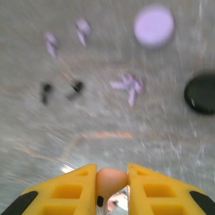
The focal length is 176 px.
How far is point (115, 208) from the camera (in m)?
0.218
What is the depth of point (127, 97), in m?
0.233
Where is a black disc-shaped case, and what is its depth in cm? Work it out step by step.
Pixel: (208, 93)
Edge pixels: (208, 72), (208, 114)
Size in pixels = 114 - 72 = 42 px
Physical size ≈ 4.6 cm
Depth = focal length × physical size / size in pixels = 176 × 4.6 / 42 = 19.3 cm
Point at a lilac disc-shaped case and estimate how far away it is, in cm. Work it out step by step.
Pixel: (153, 26)
Edge pixels: (133, 27), (174, 27)
Size in pixels = 174 - 133 = 41 px
Physical size ≈ 5.0 cm
Depth = focal length × physical size / size in pixels = 176 × 5.0 / 41 = 21.5 cm
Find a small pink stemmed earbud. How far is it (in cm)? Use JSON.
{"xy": [111, 180], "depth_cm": 8.5}
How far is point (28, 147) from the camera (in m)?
0.271
